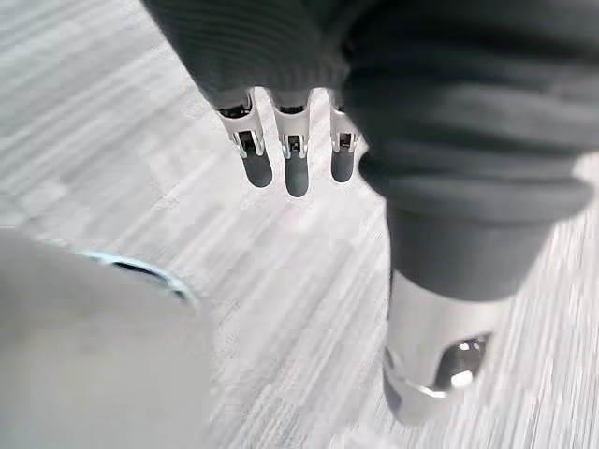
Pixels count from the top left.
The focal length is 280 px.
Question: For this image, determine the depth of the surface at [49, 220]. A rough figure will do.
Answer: 0.47 metres

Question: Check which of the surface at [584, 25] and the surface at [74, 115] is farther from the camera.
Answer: the surface at [74, 115]

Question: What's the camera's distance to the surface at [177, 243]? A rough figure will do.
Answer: 0.56 metres

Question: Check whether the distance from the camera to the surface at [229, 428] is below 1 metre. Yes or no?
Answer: yes

